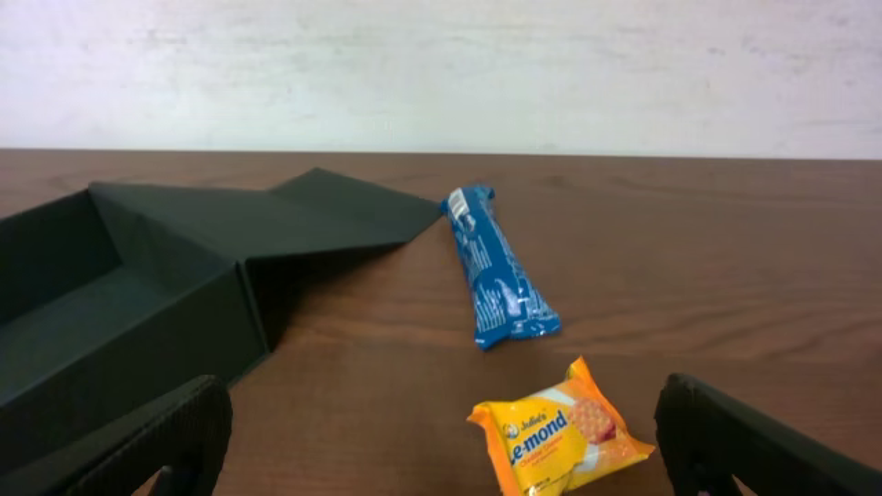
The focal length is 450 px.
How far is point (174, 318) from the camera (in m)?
0.235
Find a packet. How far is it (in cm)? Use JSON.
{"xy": [516, 316], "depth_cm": 29.9}
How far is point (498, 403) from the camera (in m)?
0.247
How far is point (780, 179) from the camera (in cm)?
52.6
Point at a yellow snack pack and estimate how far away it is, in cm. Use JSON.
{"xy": [558, 440], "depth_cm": 23.2}
